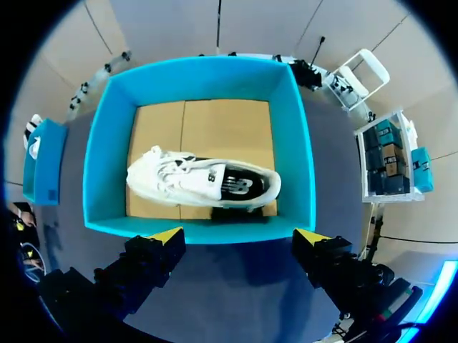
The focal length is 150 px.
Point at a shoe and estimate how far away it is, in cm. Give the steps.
Location: (167, 178)
Endpoints: (198, 206), (207, 159)
Size in pixels = sqrt((207 - 198)^2 + (206 - 159)^2) = 48 px
Actual size: about 7.1 cm
Depth = focal length * actual size / size in pixels = 150 * 7.1 / 48 = 22.2 cm
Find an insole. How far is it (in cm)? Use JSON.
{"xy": [242, 185], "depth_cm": 27.1}
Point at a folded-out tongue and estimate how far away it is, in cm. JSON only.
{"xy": [204, 181], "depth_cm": 21.0}
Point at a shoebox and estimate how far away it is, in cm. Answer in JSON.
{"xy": [207, 78], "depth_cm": 25.8}
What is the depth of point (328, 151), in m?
0.366
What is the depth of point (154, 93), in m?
0.273
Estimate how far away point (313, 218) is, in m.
0.191
